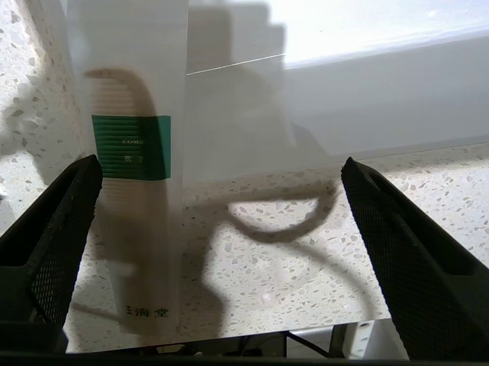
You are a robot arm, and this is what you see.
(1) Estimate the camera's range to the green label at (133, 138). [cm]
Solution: Depth: 13.0 cm.
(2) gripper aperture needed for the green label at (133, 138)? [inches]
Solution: 1.2 in, roughly.
